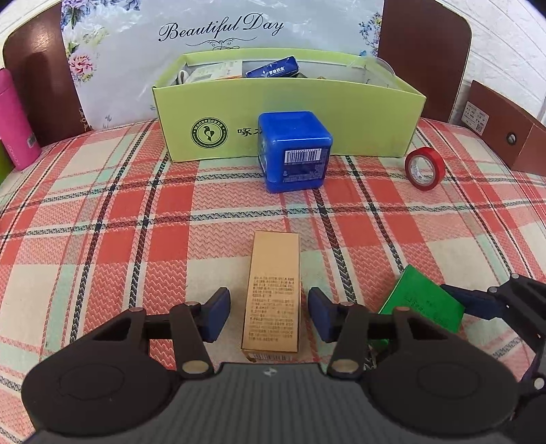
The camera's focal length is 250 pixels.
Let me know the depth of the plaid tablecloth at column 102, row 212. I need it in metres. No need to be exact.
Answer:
0.21 m
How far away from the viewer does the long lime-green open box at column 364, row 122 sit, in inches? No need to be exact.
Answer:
9 in
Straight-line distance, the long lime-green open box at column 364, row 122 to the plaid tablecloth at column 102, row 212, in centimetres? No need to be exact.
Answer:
28 cm
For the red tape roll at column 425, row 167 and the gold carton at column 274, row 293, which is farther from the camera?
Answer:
The red tape roll
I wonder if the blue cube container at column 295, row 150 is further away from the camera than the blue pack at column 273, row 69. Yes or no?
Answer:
No
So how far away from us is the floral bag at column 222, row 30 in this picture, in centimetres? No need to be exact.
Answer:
27 cm
